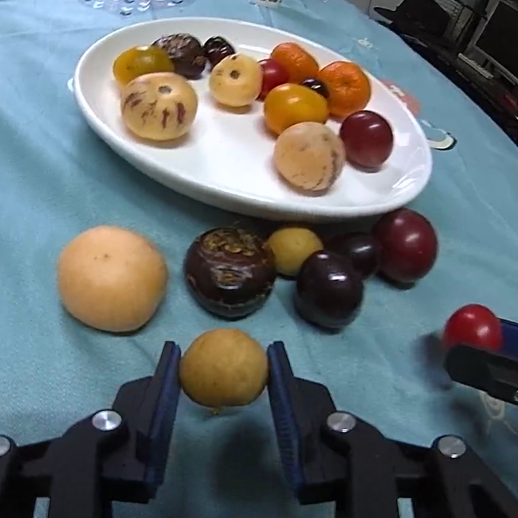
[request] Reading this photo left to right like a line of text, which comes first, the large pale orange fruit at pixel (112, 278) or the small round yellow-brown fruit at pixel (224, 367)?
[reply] The large pale orange fruit
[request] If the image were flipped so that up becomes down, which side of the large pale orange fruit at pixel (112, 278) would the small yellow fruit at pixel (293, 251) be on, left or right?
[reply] Right
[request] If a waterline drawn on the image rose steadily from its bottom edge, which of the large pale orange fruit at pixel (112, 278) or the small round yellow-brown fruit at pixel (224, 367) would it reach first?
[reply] The small round yellow-brown fruit
